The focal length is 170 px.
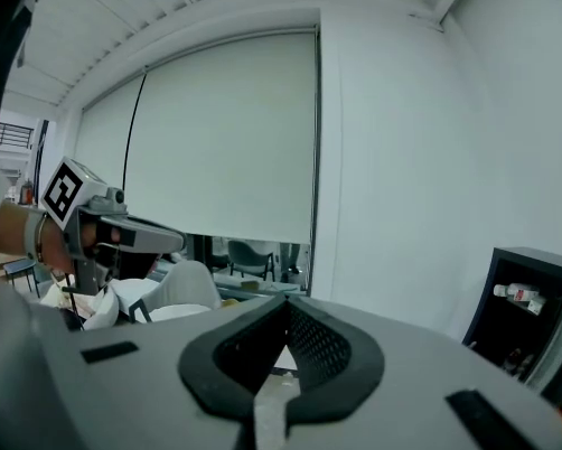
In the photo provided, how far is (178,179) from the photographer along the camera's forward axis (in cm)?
113.4

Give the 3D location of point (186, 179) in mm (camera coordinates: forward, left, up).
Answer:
(1123, 697, 324)

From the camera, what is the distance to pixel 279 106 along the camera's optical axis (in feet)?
3.183

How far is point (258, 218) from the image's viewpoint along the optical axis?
1071 mm

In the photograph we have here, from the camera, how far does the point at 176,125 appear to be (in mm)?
1096

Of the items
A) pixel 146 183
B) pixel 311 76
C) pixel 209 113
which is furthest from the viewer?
pixel 146 183

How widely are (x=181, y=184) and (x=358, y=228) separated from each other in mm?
1222

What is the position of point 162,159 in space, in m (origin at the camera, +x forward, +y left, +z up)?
(1.145, 0.955, 0.511)

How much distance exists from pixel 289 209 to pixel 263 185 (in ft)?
0.743

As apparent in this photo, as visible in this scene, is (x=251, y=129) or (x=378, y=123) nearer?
(x=378, y=123)

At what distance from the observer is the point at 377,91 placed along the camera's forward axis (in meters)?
0.696

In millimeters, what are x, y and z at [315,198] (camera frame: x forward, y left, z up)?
(994, -206, 159)

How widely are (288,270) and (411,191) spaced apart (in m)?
1.232

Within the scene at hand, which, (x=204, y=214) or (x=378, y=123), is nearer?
(x=378, y=123)

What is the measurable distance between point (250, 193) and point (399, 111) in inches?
40.16

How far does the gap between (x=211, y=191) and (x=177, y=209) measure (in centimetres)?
32.7

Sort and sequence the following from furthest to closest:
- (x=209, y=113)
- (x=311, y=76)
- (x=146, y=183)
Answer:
(x=146, y=183), (x=209, y=113), (x=311, y=76)

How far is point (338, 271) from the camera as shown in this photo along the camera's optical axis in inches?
33.18

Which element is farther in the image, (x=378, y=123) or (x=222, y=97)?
(x=222, y=97)

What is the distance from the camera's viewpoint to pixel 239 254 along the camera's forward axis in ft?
5.752

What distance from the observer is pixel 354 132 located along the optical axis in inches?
29.66

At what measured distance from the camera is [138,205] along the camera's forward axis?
1.241 metres

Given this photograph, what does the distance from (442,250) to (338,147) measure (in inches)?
33.08
